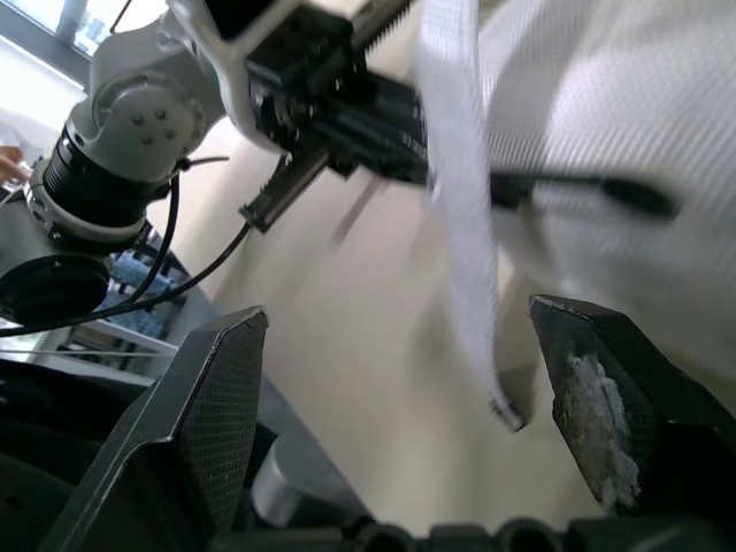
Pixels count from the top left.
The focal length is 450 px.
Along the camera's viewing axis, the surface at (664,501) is 2.4 in out.
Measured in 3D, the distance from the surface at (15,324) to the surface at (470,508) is 11.3 in.
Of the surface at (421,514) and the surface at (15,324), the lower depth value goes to the surface at (421,514).
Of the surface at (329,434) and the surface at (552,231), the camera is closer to the surface at (552,231).
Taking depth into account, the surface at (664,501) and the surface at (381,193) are 7.0 in apart.
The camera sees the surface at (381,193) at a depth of 8.6 in.
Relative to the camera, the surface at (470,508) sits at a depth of 4.7 in.
